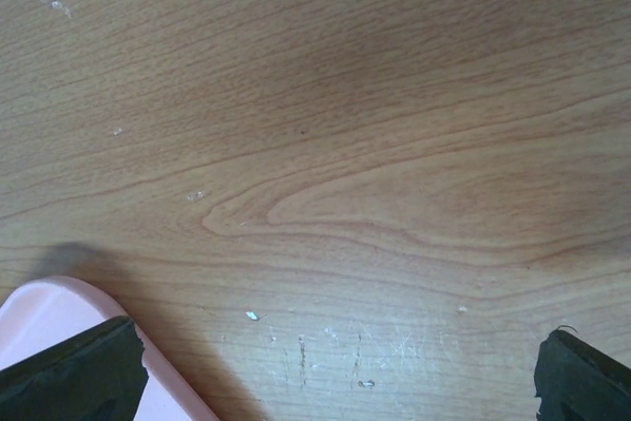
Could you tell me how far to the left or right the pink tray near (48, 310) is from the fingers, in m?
For the fingers to line up with the pink tray near (48, 310), the hand should shift 0.128 metres left.

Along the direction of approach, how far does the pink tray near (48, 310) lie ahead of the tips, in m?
Ignoring sideways offset, the pink tray near (48, 310) is ahead of the fingertips along the gripper's axis by 0.065 metres.

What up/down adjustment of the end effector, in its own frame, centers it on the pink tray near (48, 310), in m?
The up/down offset of the pink tray near (48, 310) from the tool axis, in the end effector's frame, is 0.047 metres down.

